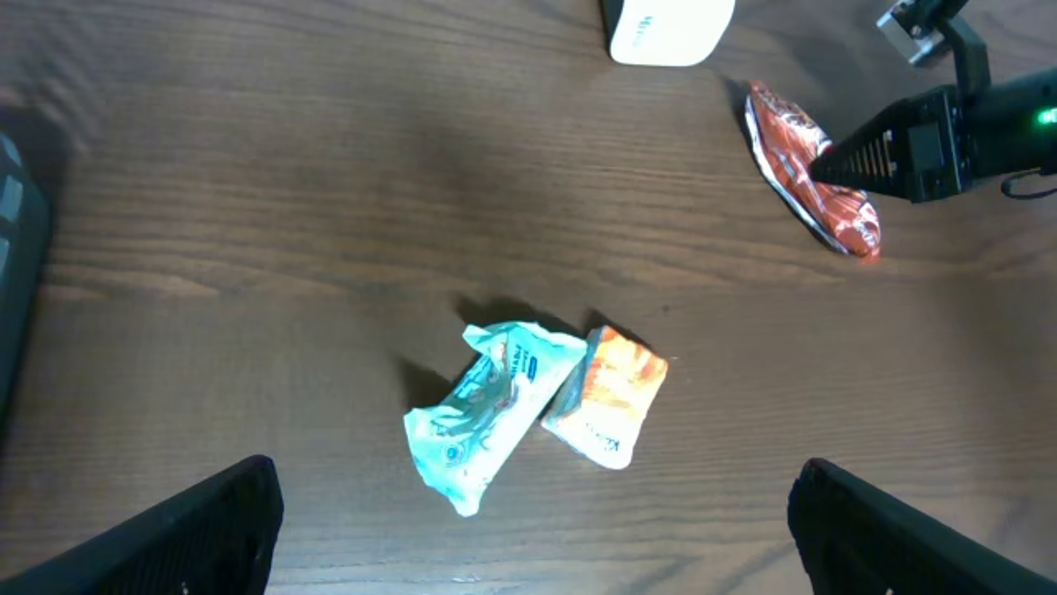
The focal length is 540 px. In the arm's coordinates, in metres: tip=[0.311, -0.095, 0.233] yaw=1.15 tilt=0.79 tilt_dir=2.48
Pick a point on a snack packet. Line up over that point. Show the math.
Snack packet: at (464, 432)
Where the gripper would land: (440, 471)
Gap right in the image: about 0.013 m
Gap up in the image: about 0.021 m
Image right, in the arm's axes = (cos(yaw), sin(yaw)) = (cos(1.15), sin(1.15)) = (0.408, 0.913)
Image up, in the arm's axes = (-sin(yaw), cos(yaw)) = (-0.913, 0.408)
Move = gap right * image right + gap up * image up = 0.013 * (0.408, 0.913) + 0.021 * (-0.913, 0.408) = (-0.014, 0.020) m
Goal = tip + move = (0.311, -0.095) + (-0.014, 0.020) = (0.297, -0.075) m
Distance to move = sqrt((-0.014)^2 + 0.020^2) = 0.024 m
Lined up already (within 0.02 m)? 0.024 >= 0.02, so no
